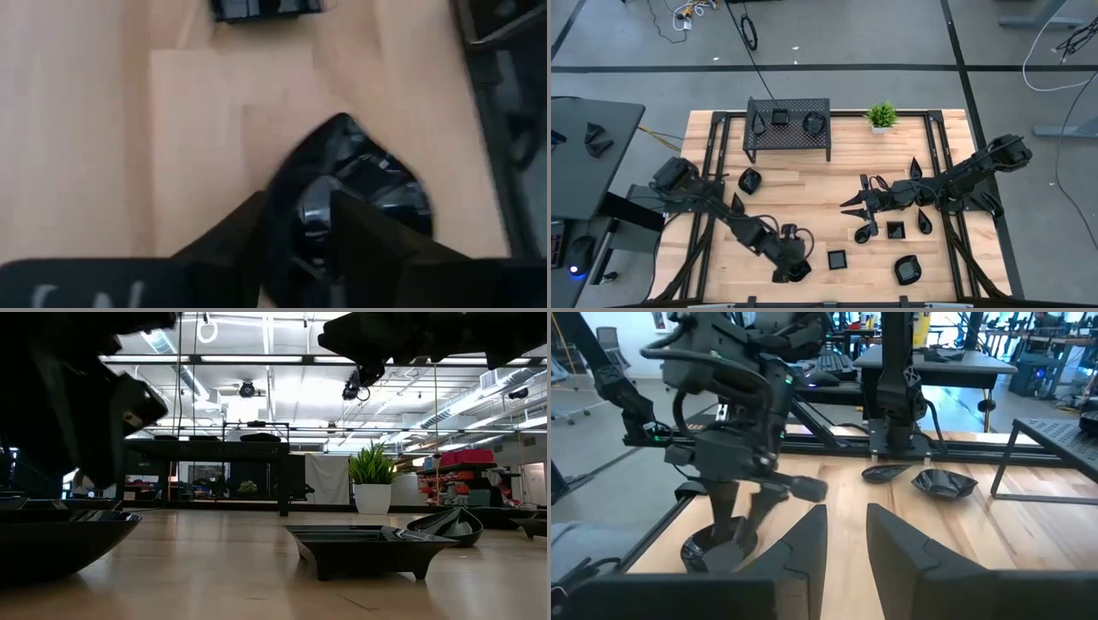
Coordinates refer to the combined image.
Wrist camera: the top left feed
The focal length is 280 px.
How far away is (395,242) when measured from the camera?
0.06 metres

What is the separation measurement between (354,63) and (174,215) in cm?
13.3

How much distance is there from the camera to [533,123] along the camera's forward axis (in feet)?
0.52

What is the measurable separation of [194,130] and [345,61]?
0.320ft

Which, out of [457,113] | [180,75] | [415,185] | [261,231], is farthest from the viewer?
[457,113]

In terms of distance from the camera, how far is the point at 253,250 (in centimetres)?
7.5

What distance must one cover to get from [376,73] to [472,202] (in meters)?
0.10

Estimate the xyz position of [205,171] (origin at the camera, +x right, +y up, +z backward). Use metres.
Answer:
(-0.036, -0.008, -0.142)

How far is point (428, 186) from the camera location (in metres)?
0.16

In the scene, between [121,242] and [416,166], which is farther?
[416,166]

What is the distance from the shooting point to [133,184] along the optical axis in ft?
0.44

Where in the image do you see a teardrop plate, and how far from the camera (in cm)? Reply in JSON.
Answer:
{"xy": [375, 171], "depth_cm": 12.6}

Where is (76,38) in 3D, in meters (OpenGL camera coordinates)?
(-0.104, 0.061, -0.143)

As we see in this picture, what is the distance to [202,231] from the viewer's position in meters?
0.14

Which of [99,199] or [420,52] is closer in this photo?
[99,199]

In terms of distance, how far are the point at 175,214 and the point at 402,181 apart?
0.11 m

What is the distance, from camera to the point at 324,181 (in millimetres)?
126

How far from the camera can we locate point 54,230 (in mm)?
126
